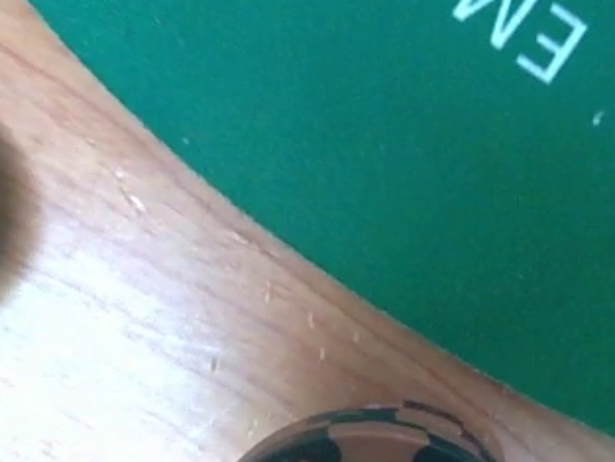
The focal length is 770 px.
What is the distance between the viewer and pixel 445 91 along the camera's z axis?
11.7 cm

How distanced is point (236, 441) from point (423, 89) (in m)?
0.065

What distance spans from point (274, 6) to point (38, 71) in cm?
3.9

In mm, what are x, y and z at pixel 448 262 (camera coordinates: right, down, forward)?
(22, 5, 120)

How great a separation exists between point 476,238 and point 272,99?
38mm

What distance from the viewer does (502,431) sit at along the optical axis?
0.406ft

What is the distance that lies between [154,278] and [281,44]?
0.140 feet

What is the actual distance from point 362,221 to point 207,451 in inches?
1.85

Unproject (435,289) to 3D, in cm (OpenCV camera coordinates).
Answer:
(2.0, 0.9, 12.1)

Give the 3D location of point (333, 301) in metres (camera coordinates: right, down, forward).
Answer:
(0.004, 0.011, 0.125)

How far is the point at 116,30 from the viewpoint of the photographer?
121mm

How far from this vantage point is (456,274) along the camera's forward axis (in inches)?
4.72

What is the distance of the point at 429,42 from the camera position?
0.381 ft

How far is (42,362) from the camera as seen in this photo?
131 millimetres

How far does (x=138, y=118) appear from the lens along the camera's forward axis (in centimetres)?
12.2

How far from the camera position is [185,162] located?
12.3cm

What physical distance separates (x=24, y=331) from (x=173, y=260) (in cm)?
2.8

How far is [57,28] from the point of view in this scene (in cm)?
12.2
